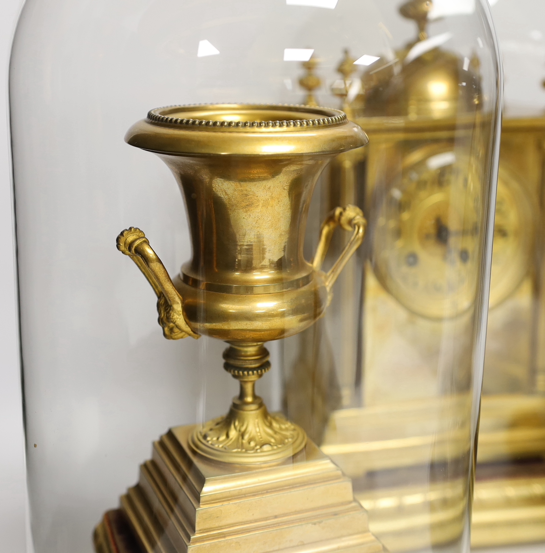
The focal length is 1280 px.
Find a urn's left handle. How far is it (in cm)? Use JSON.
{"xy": [158, 283], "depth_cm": 62.5}
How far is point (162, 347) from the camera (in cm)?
69.4
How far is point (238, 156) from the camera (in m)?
0.581
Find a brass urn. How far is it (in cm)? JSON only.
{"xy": [247, 248], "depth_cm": 61.7}
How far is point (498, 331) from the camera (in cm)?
82.1
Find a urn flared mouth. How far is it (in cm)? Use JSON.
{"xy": [246, 130], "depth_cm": 58.1}
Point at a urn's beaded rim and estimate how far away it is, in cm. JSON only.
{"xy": [249, 124], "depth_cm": 58.4}
